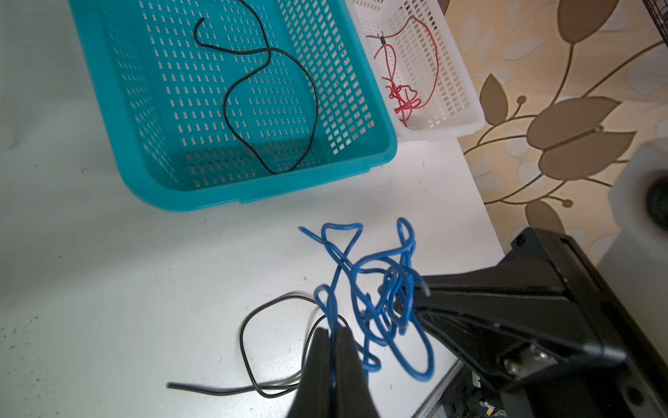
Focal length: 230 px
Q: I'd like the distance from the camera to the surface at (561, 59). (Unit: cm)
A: Approx. 45.5 centimetres
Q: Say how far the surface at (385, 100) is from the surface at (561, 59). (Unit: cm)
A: Approx. 44.1 centimetres
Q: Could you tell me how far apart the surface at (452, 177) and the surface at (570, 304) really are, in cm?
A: Approx. 44.4 centimetres
